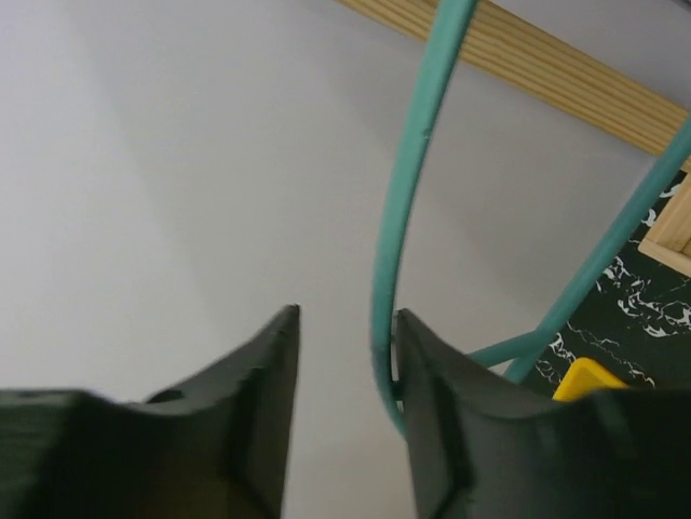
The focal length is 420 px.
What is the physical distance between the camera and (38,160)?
0.433 metres

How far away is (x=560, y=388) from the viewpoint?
21.38 inches

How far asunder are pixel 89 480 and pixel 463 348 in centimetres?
65.6

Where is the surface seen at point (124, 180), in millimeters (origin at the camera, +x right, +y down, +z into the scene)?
(-246, -92, 459)

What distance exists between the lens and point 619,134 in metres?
0.407

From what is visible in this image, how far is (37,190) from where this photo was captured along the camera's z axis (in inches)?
17.50

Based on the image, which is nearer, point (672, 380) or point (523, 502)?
point (523, 502)

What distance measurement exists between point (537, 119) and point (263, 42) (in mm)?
339

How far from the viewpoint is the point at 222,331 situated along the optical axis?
559 millimetres

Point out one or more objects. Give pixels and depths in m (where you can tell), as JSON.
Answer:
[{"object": "wooden rack", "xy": [561, 76], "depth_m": 0.366}, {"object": "bare teal hanger", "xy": [416, 141]}]

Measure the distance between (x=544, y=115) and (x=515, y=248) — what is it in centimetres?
17.9

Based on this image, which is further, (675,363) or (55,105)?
(675,363)

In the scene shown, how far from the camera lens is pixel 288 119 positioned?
47.0 cm

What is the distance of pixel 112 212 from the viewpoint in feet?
1.541

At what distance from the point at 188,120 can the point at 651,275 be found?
1.938ft

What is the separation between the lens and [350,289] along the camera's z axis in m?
0.571

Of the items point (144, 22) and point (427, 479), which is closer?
point (427, 479)

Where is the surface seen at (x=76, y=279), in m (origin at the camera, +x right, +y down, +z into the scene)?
(-0.321, 0.018, 0.492)
